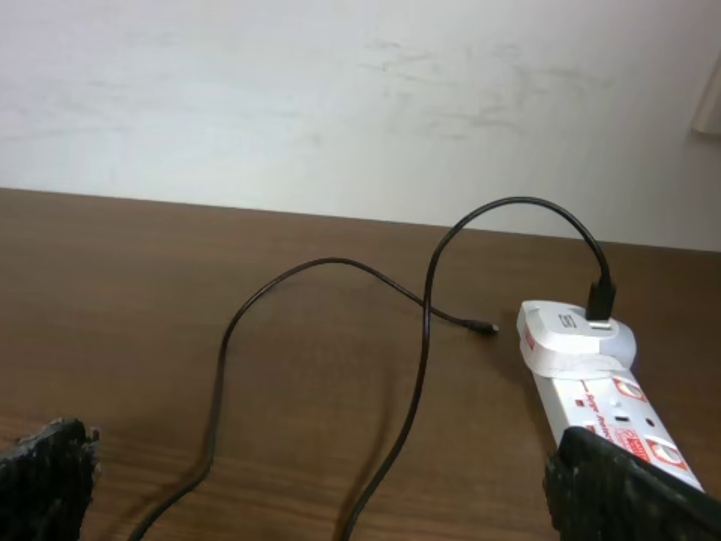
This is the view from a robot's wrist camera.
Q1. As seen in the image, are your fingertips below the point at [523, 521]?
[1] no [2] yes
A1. 1

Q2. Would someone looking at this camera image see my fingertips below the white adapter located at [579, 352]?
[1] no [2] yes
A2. 2

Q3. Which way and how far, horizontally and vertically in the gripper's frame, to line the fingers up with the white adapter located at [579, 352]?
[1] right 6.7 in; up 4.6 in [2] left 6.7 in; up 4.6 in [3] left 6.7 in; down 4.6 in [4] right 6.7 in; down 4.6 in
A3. 4

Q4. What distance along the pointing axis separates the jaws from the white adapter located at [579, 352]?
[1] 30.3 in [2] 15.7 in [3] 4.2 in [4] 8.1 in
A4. 4

